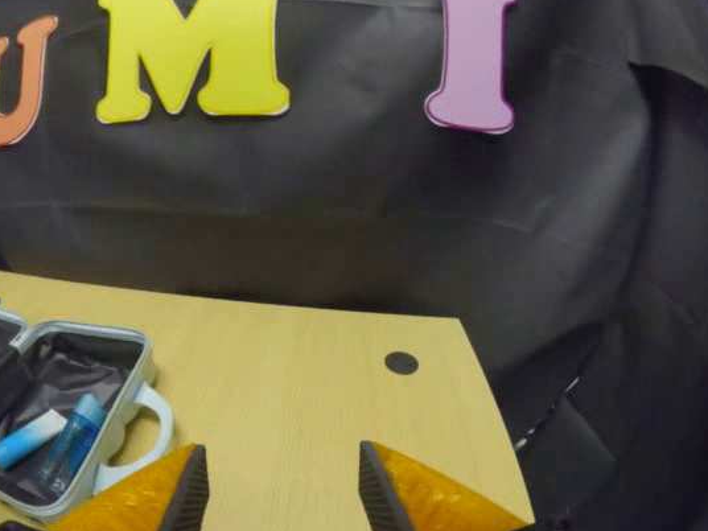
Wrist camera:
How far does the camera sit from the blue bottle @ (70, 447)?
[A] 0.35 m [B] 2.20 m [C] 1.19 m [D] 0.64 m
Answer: A
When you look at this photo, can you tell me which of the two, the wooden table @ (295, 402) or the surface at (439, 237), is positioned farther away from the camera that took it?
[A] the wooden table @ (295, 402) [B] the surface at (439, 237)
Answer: B
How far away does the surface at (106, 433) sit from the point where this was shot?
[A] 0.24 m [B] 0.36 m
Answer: B
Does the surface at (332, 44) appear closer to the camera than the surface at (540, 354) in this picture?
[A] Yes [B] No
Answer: A
